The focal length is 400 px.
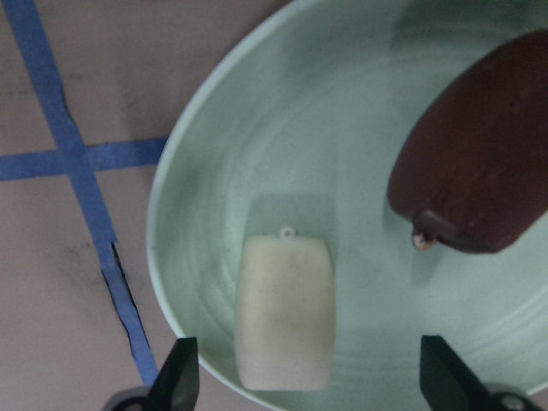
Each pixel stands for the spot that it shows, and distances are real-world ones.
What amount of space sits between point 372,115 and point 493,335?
12.8cm

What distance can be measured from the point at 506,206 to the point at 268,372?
0.095 meters

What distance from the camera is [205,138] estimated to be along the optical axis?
0.413ft

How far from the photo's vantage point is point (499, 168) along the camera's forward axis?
103 millimetres

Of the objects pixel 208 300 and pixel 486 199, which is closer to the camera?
pixel 486 199

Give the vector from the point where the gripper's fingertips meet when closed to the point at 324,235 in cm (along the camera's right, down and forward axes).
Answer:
(0.7, -4.6, 0.2)

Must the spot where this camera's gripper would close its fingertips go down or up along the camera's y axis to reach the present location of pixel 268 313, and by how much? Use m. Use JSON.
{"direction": "up", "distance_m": 0.022}

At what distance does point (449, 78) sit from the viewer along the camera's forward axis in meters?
0.132

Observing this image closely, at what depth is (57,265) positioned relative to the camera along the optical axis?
16.9 centimetres

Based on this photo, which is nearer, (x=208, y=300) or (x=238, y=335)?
(x=238, y=335)

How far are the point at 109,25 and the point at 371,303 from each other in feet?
0.496

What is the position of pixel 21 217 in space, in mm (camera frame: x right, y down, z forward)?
(-102, 5, 157)

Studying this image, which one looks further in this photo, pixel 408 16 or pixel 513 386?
pixel 513 386

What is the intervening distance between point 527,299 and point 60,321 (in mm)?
217

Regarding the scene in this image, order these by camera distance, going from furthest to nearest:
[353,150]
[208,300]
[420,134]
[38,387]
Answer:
[38,387], [208,300], [353,150], [420,134]

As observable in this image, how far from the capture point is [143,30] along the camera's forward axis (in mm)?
124

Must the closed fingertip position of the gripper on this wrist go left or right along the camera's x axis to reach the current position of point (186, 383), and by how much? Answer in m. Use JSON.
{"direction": "left", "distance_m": 0.042}

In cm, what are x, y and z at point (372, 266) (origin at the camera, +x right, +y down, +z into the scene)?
(4.1, 2.7, 17.1)

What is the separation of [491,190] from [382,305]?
0.093m

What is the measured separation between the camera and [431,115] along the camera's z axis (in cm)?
12.2

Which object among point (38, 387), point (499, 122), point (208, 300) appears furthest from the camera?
point (38, 387)

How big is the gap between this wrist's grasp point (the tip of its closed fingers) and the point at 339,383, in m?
0.050

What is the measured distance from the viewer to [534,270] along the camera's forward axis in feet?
0.572

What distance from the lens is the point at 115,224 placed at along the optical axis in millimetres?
160

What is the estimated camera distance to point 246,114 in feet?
0.426

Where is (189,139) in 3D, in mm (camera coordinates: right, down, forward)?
(-27, -20, 119)

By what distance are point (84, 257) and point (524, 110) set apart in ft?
0.543
